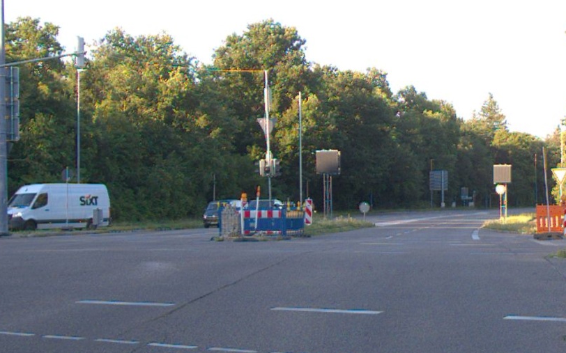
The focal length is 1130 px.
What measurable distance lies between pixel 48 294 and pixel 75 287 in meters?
1.01

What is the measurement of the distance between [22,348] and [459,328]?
175 inches

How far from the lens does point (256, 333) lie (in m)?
12.1

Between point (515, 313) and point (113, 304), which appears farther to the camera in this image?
point (113, 304)

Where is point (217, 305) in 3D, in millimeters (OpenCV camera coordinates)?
(-845, 1615, 14990)

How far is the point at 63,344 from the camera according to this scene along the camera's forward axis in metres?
11.4

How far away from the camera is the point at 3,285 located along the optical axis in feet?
63.1

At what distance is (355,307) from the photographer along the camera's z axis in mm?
14341

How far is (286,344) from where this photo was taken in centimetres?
1110

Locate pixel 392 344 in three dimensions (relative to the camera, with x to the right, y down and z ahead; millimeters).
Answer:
(1063, 1567, 10905)

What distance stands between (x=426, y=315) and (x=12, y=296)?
6738 millimetres

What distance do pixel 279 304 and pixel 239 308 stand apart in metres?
0.54

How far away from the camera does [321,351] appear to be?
10.6m

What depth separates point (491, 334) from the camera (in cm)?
1157

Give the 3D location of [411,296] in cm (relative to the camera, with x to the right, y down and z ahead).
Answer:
(178, 158, 1553)

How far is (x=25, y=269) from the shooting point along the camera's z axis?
2289cm

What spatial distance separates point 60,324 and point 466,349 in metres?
4.99

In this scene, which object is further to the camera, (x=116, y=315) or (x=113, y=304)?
(x=113, y=304)

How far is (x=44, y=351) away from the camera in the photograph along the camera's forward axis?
437 inches

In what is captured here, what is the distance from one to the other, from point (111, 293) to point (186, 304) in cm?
218
